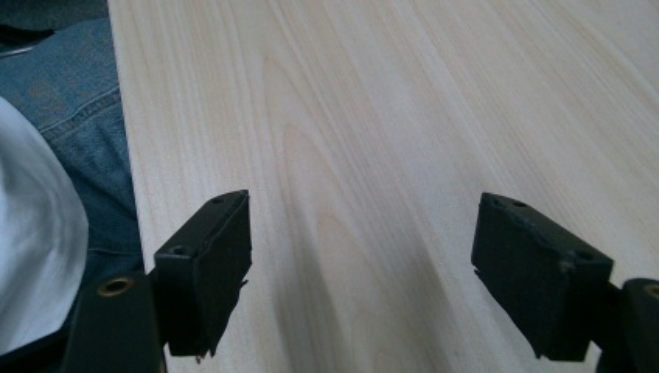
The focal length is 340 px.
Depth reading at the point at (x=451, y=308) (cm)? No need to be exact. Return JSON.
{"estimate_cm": 12}
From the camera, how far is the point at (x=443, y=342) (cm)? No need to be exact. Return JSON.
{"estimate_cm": 11}
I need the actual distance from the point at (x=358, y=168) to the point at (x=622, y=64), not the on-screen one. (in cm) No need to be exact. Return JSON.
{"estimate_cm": 14}
